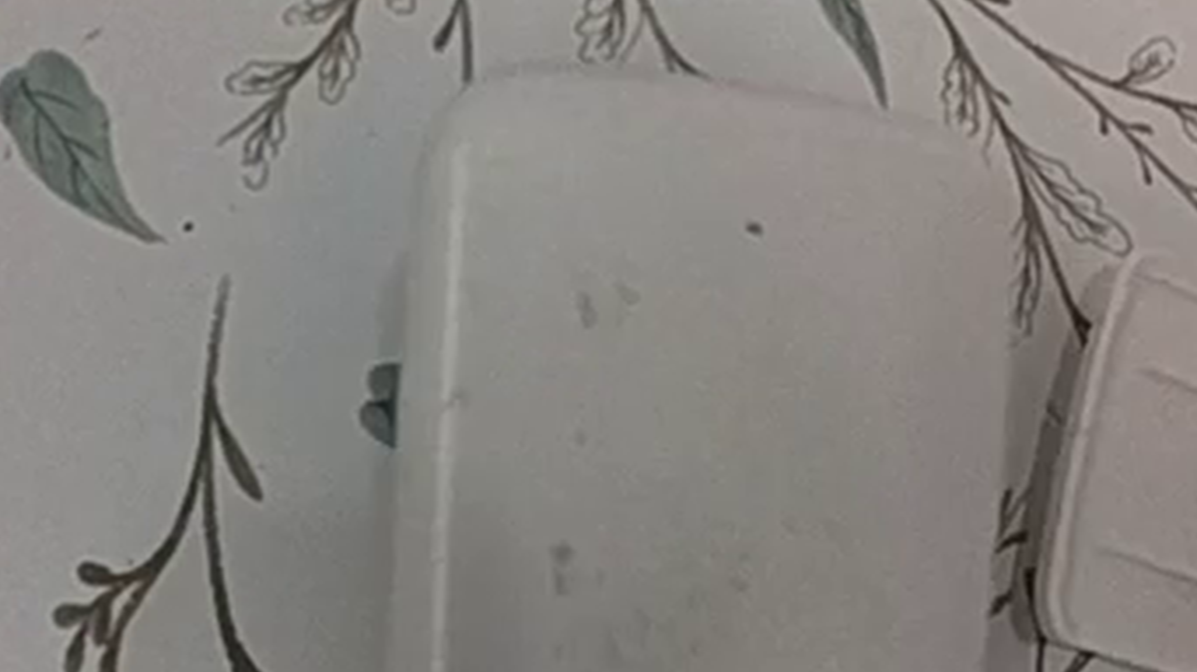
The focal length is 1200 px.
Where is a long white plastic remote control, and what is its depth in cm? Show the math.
Location: (673, 596)
Edge pixels: (393, 636), (981, 664)
Size in the image = sqrt((981 - 393)^2 + (664 - 636)^2) = 589 px
Real size: about 5.1 cm
Depth = focal length * real size / size in the image = 1200 * 5.1 / 589 = 10.4 cm
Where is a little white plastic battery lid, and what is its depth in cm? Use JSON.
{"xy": [1170, 474], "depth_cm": 14.2}
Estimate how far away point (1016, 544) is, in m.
0.14
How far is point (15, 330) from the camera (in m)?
0.13
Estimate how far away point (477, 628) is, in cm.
9.4
